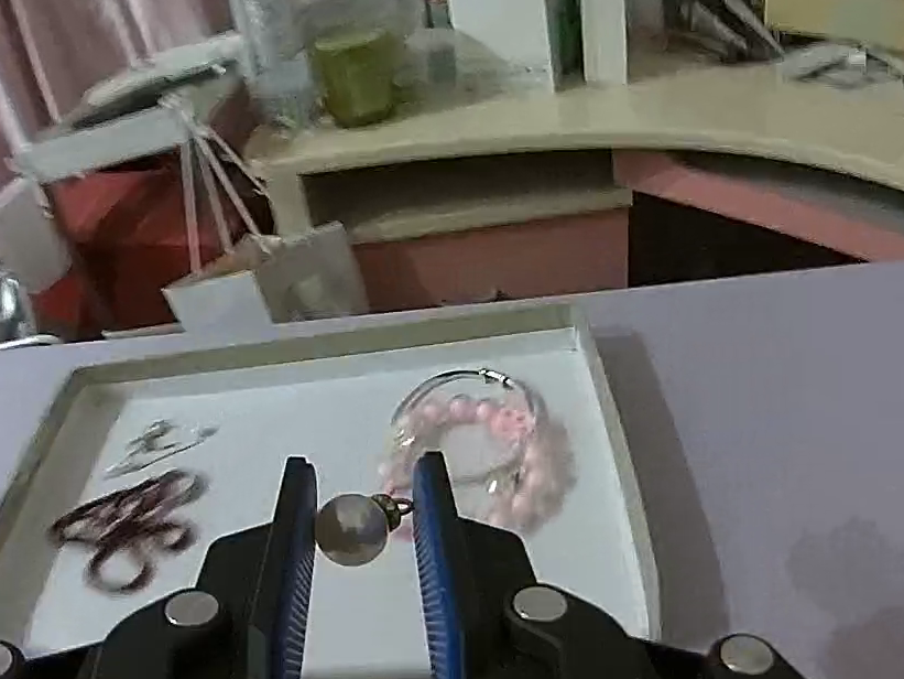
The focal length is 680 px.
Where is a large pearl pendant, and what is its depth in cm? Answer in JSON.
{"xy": [357, 528], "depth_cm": 12.5}
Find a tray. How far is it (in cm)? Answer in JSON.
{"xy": [616, 429], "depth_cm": 27.0}
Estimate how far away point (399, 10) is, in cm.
69.0
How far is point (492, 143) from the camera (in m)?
0.65
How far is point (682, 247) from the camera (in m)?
0.69
